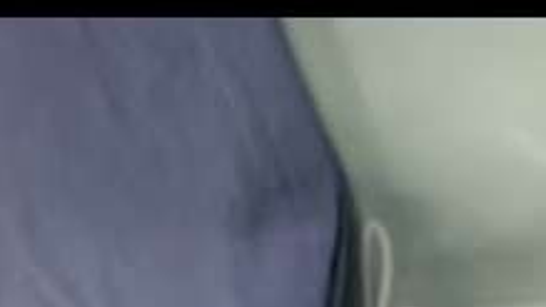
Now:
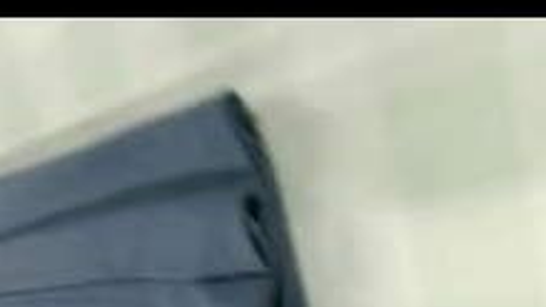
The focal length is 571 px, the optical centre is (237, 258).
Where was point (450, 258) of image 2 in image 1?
out of view
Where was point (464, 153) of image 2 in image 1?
out of view
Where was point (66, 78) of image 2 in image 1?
out of view
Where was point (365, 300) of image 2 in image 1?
out of view
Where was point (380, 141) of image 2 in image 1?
out of view
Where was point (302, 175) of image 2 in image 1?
out of view
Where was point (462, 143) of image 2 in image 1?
out of view
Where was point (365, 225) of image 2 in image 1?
out of view
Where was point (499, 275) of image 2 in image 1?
out of view
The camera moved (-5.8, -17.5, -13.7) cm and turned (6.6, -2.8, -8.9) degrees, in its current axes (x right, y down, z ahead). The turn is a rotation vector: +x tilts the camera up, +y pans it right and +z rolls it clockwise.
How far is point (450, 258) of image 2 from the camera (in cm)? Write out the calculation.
Same point in image 1: out of view, so can't triangulate
Depth ≈ 19.4 cm
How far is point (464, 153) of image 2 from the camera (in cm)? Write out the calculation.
Same point in image 1: out of view, so can't triangulate
Depth ≈ 17.7 cm
